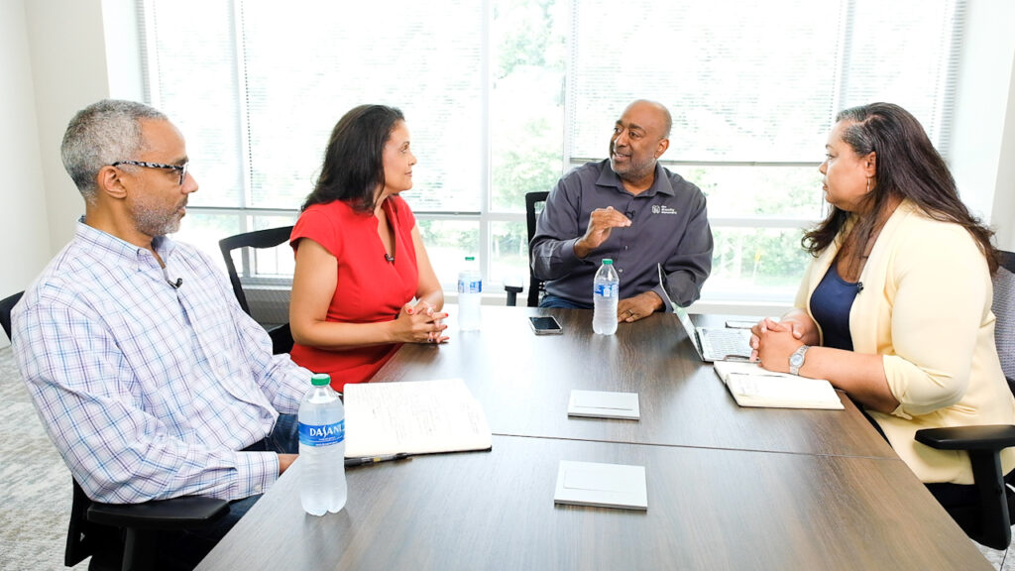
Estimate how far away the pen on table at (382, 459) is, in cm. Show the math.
Edges: (344, 462), (410, 457)
Actual span ≈ 12.3 cm
Span in pixels = √((410 - 344)² + (462 - 457)²) = 66 px
Focal length ≈ 700 px
Distance from the camera = focal length · actual span / span in pixels = 700 · 12.3 / 66 = 130.5 cm
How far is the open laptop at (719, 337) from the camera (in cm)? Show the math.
Edges: (674, 313), (750, 338)
Actual span ≈ 23.4 cm
Span in pixels = √((750 - 674)² + (338 - 313)²) = 80 px
Distance from the camera = focal length · actual span / span in pixels = 700 · 23.4 / 80 = 204.7 cm
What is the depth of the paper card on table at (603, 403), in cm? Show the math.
Edges: (568, 402), (639, 406)
Actual span ≈ 16.2 cm
Span in pixels = √((639 - 568)² + (406 - 402)²) = 71 px
Distance from the camera = focal length · actual span / span in pixels = 700 · 16.2 / 71 = 159.7 cm
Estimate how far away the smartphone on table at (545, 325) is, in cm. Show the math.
Edges: (531, 326), (560, 325)
Actual span ≈ 9.6 cm
Span in pixels = √((560 - 531)² + (326 - 325)²) = 29 px
Distance from the camera = focal length · actual span / span in pixels = 700 · 9.6 / 29 = 231.7 cm
